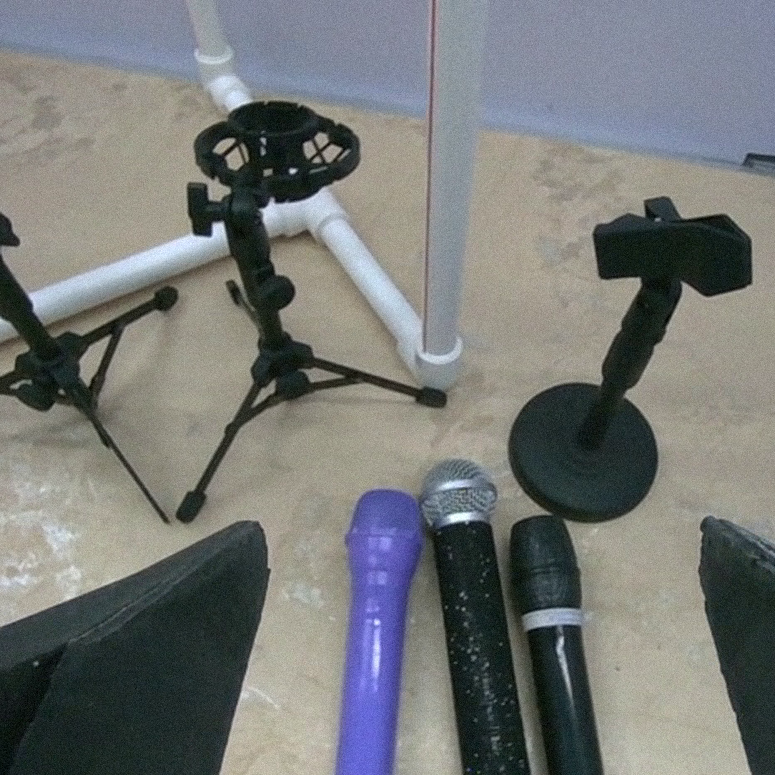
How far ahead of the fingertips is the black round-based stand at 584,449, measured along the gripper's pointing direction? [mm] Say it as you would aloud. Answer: Two hundred fifty-four millimetres.
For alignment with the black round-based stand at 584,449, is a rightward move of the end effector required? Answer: Yes.
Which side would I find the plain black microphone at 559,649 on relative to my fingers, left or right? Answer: Right.
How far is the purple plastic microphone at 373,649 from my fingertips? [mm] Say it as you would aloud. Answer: Three hundred one millimetres.
